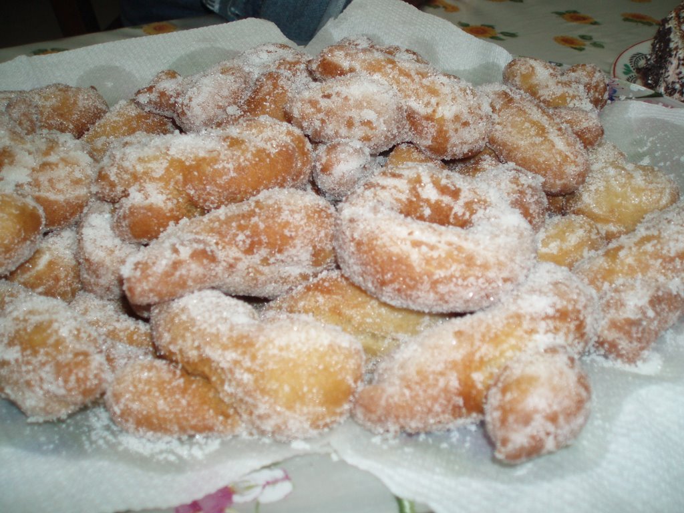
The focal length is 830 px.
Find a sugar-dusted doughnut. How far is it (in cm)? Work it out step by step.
Position in the image: (477, 355)
Edges: (360, 421), (592, 289)
Size in pixels = sqrt((592 - 360)^2 + (421 - 289)^2) = 267 px
True size: about 9.5 cm
Distance from the camera = focal length * true size / size in pixels = 830 * 9.5 / 267 = 29.5 cm
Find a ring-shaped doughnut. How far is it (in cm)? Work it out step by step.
Position in the image: (432, 240)
Edges: (338, 225), (534, 256)
Size in pixels = sqrt((534 - 338)^2 + (256 - 225)^2) = 198 px
True size: about 7.3 cm
Distance from the camera = focal length * true size / size in pixels = 830 * 7.3 / 198 = 30.6 cm
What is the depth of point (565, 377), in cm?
28.1
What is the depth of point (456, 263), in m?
0.299
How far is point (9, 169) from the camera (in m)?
0.366
